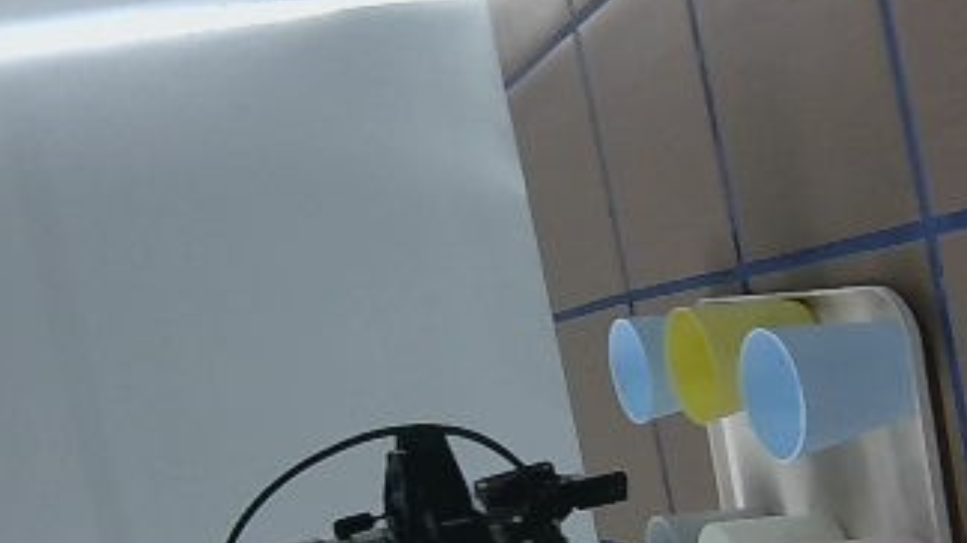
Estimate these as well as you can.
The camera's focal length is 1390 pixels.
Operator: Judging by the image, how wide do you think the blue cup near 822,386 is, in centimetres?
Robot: Just about 6.6 centimetres.
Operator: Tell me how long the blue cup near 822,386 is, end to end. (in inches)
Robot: 3.8 inches end to end.
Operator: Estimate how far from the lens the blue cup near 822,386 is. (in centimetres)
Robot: About 75.3 centimetres.
